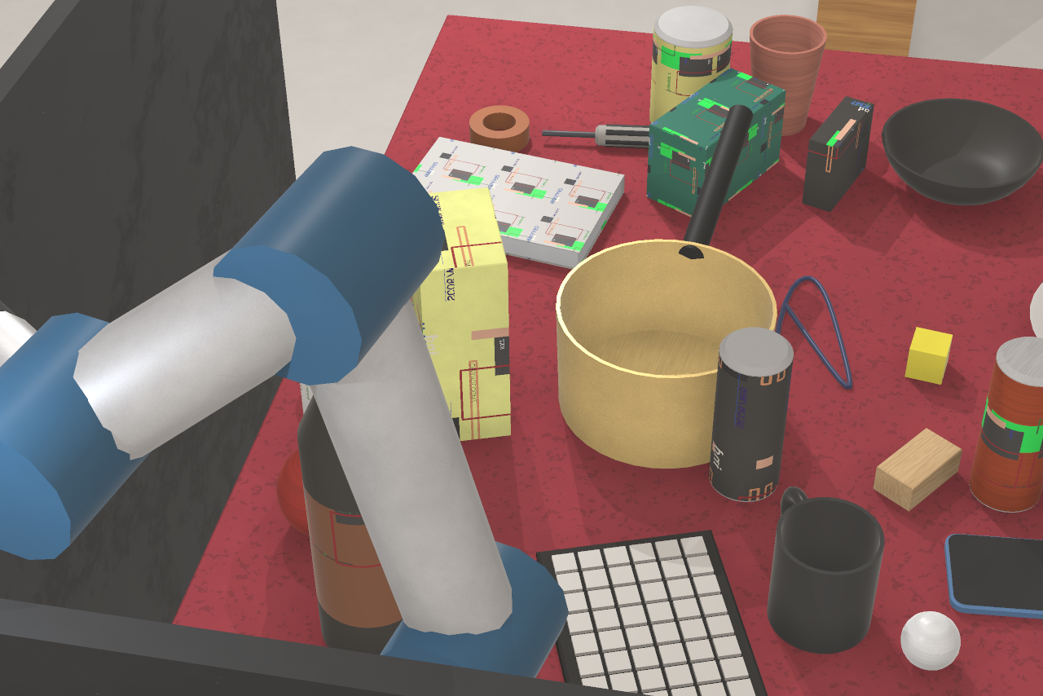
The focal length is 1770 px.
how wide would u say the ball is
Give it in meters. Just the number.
0.04
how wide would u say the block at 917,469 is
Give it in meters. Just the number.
0.04
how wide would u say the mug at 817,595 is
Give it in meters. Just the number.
0.07
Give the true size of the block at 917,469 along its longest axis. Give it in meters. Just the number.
0.07
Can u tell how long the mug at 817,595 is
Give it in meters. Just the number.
0.11
